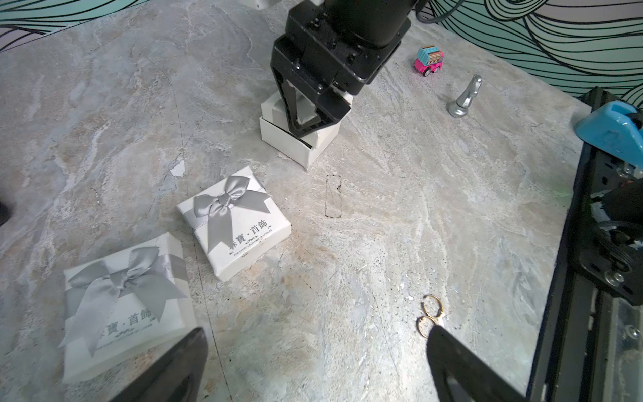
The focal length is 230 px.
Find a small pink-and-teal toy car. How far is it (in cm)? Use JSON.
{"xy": [429, 59], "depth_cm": 36.7}
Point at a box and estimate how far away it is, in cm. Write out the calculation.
Position in the image: (246, 222)
Endpoints: (216, 184), (257, 258)
Size in pixels = √((257 − 216)² + (258 − 184)²) = 85 px
Real size ≈ 7.6 cm
Distance = focal length × real size ÷ size in pixels = 230 × 7.6 ÷ 85 = 20.6 cm
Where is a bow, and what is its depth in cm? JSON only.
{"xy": [152, 288], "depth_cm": 16.6}
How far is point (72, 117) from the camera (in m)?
0.27
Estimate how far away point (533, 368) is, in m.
0.21
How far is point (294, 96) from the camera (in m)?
0.20
